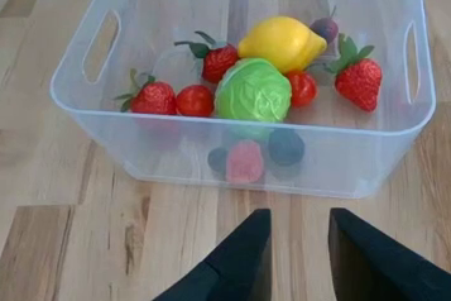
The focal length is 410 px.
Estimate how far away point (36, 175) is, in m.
0.280
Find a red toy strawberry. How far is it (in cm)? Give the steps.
Position in the image: (358, 80)
Edge pixels: (330, 64), (381, 81)
Apparent span = √((381 − 330)² + (81 − 64)²) = 54 px
True span ≈ 4.0 cm
Distance from the camera = focal length × true span / apparent span = 410 × 4.0 / 54 = 30.4 cm
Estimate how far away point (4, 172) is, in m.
0.281
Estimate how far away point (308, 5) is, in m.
0.310
